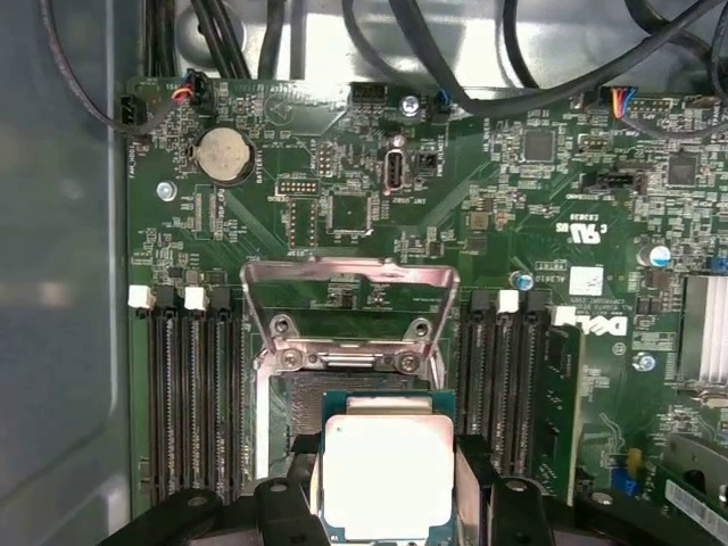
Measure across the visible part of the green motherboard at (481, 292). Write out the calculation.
Physical size ≈ 21.0 cm
Edges: (155, 297), (686, 289)
Size in the image = √((686 - 155)² + (297 - 289)²) = 531 px
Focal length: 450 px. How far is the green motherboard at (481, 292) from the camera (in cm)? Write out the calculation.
Depth = focal length × physical size / size in the image = 450 × 21.0 / 531 = 17.8 cm
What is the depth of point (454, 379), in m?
0.18
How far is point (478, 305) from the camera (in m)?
0.17
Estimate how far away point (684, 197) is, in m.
0.18
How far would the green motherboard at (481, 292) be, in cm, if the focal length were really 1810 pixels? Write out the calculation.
Depth = focal length × physical size / size in the image = 1810 × 21.0 / 531 = 71.6 cm
